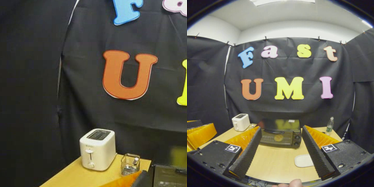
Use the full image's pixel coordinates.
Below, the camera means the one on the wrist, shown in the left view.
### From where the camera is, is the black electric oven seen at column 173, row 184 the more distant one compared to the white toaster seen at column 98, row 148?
no

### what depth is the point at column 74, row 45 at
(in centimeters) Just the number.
100.0

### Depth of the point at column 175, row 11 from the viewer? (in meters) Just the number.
0.852

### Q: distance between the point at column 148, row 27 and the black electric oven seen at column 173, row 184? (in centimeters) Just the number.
87.7

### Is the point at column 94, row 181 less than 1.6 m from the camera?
yes

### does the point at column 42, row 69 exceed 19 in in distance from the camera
yes

